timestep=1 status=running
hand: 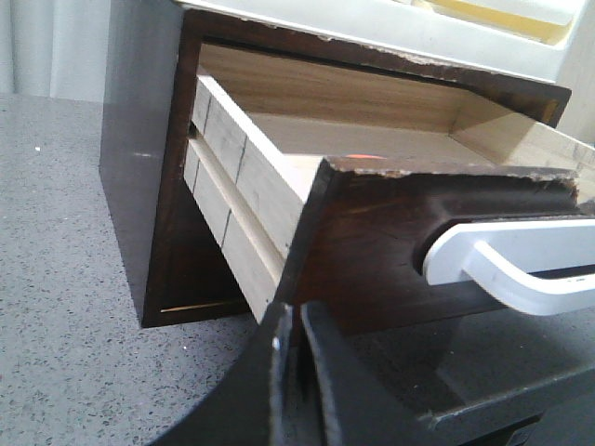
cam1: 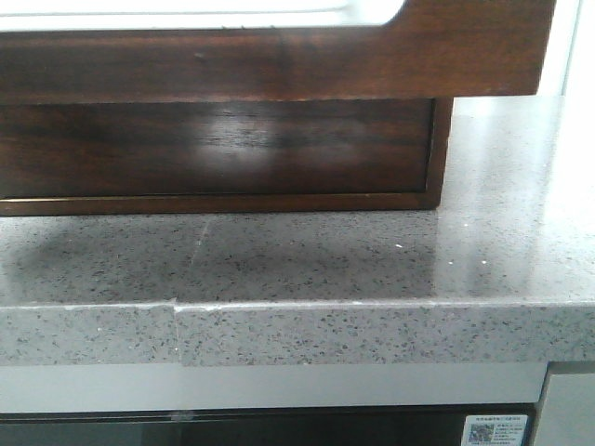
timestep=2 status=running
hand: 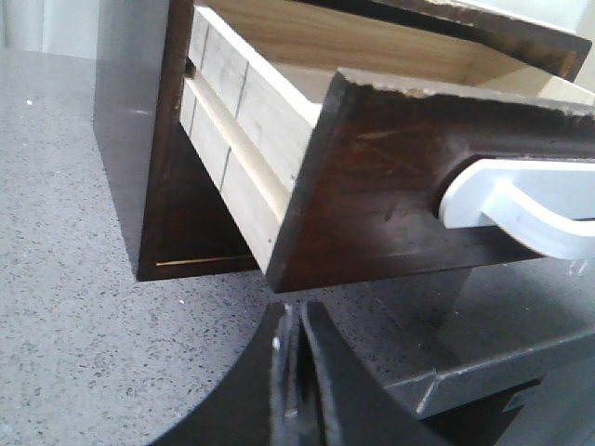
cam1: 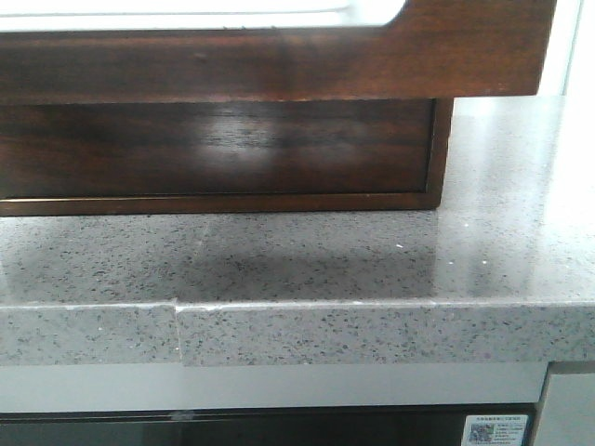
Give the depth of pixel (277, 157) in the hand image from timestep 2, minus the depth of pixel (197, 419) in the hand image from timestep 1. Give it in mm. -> 91 mm
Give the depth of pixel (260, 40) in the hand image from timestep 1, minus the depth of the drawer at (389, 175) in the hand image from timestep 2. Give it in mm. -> 107 mm
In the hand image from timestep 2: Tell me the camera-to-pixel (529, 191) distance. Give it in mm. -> 180 mm
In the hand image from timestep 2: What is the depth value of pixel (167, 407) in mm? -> 234 mm
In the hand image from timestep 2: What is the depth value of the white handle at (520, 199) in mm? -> 163 mm
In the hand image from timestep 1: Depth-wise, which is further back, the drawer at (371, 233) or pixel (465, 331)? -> pixel (465, 331)
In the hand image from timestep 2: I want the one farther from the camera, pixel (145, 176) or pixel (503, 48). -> pixel (503, 48)
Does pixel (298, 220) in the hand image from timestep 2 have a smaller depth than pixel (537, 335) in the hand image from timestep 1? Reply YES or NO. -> YES
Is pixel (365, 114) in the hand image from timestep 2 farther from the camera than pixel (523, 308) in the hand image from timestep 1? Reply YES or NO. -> NO
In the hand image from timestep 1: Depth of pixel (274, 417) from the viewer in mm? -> 64 mm
